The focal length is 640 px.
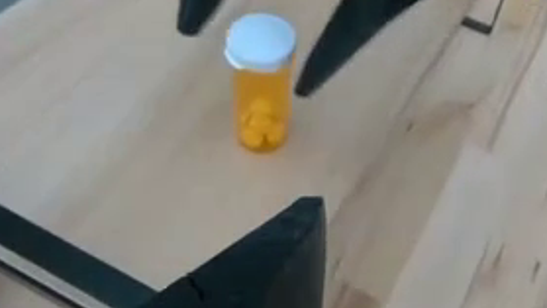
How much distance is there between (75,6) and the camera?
341mm

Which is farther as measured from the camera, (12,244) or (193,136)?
(193,136)

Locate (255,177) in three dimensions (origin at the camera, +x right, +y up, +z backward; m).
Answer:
(-0.006, -0.010, -0.281)

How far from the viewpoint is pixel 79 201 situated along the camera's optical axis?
0.27 meters

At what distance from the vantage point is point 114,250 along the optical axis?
262 mm

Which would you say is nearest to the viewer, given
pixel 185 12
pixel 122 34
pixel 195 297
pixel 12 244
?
pixel 195 297

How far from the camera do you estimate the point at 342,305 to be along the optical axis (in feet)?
1.32

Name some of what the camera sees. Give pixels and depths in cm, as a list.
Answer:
- bottle (257, 93): 25.5 cm

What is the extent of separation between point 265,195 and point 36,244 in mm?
89

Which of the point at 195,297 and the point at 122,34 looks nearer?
the point at 195,297

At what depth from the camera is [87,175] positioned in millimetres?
282

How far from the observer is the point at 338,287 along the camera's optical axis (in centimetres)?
41.1

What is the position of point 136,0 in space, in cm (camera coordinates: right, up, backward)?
(-6.9, 8.0, -34.4)

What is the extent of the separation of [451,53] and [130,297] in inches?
15.67

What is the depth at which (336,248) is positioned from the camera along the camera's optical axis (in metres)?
0.43

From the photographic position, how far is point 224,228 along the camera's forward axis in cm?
26.7

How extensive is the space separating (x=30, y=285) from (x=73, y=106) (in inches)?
3.19

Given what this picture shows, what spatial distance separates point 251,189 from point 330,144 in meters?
0.04
